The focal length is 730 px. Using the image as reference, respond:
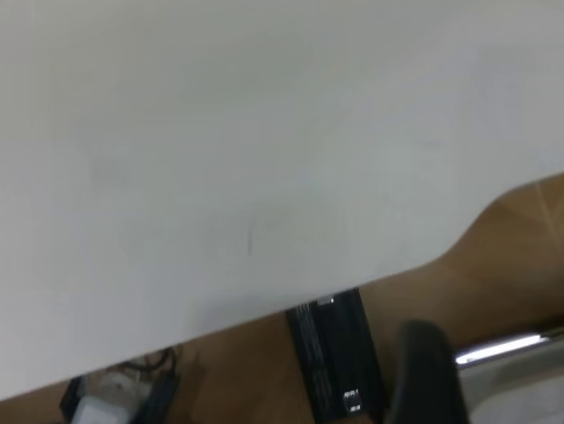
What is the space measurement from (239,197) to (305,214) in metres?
0.037

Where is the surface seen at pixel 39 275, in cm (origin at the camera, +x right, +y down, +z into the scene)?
(-12.8, 3.4, 39.5)

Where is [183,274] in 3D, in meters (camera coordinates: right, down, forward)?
(-0.053, 0.033, 0.392)

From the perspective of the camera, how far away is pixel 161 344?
389 millimetres

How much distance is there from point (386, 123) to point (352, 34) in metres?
0.053

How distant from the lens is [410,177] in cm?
39.1

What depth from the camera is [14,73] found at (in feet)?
1.319

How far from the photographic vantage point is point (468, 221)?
38.9cm

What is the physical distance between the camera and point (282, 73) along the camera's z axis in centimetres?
39.7

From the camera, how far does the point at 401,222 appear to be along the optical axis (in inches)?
15.34

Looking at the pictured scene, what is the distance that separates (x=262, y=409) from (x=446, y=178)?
27.3cm

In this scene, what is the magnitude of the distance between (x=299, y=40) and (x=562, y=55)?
142mm

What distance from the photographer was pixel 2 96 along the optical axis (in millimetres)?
401

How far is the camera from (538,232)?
503mm
